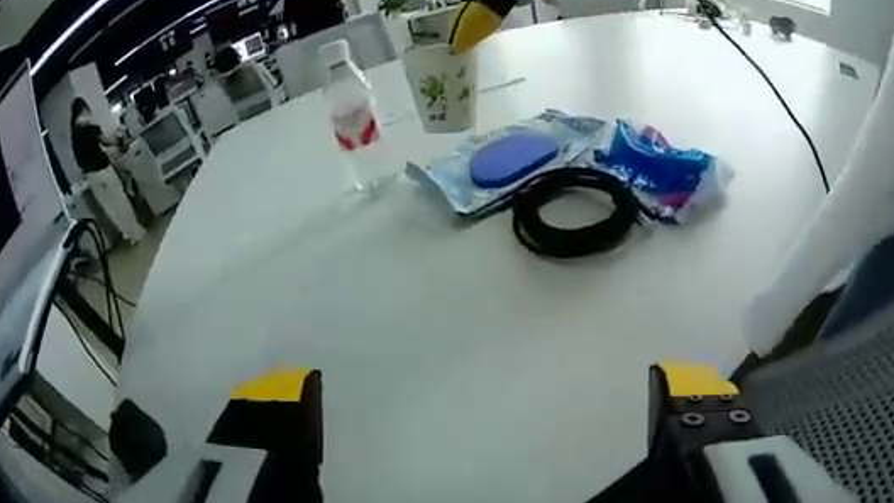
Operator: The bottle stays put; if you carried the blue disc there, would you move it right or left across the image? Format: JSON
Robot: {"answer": "left"}
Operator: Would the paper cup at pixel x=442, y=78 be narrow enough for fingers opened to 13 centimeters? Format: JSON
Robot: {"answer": true}
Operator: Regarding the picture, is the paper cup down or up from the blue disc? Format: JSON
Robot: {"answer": "up"}
